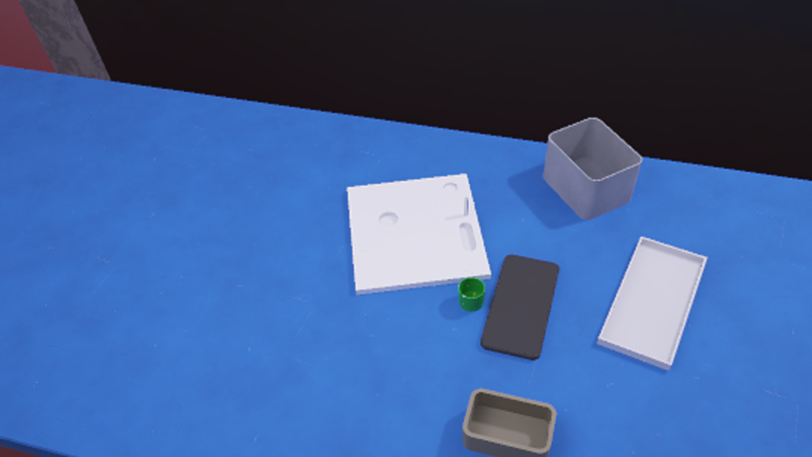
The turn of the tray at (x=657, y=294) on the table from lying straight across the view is 62 deg.
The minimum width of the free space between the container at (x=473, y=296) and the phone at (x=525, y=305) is 0.9 centimeters.
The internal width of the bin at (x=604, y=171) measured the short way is 7.7 centimeters.
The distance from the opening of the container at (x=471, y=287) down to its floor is 2.4 centimeters.
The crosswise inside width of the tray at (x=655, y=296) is 7.6 centimeters.
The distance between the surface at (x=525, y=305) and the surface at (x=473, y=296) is 6.2 centimeters.
